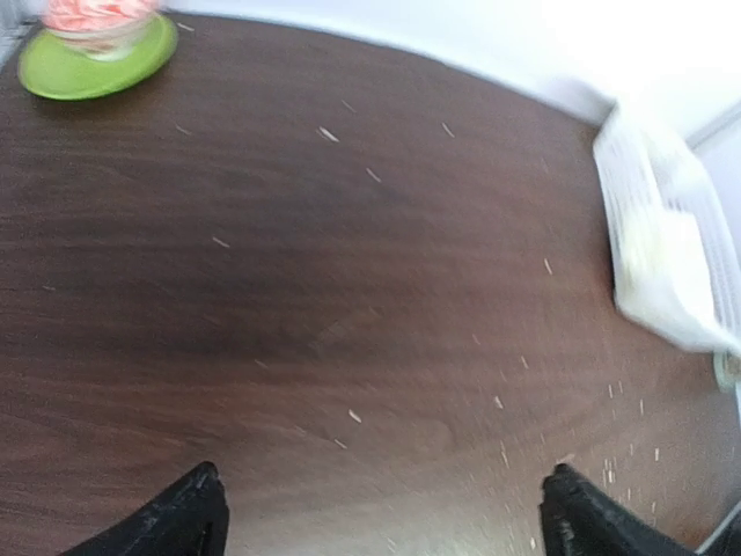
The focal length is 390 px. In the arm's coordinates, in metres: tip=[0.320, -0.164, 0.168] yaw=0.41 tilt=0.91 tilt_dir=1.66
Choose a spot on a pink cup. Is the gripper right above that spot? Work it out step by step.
Pink cup: at (87, 45)
Going straight down, the gripper lands at: (291, 466)
Gap right in the picture: about -0.231 m
Gap up in the picture: about 0.289 m
Picture right, in the arm's axes = (cos(yaw), sin(yaw)) = (cos(0.41), sin(0.41)) = (0.917, 0.399)
Picture up, in the arm's axes = (-sin(yaw), cos(yaw)) = (-0.399, 0.917)
Move = gap right * picture right + gap up * picture up = -0.231 * (0.917, 0.399) + 0.289 * (-0.399, 0.917) = (-0.327, 0.173) m
New position = tip + move = (0.320, -0.164) + (-0.327, 0.173) = (-0.007, 0.009) m
Distance to move = sqrt((-0.327)^2 + 0.173^2) = 0.370 m
Lined up (within 0.02 m)? 0.370 >= 0.02, so no
